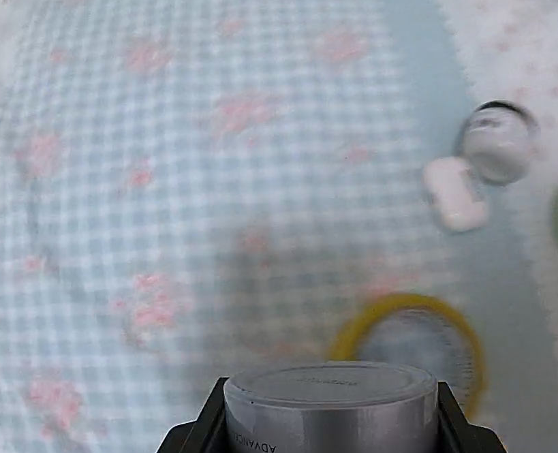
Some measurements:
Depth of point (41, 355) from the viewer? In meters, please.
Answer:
Close to 0.256m.
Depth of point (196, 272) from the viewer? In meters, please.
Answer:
Close to 0.279m.
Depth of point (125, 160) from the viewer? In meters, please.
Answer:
Close to 0.306m.
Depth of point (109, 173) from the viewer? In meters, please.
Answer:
Close to 0.302m.
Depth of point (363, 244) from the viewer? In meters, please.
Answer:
Close to 0.288m.
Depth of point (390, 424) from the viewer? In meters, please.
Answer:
Close to 0.078m.
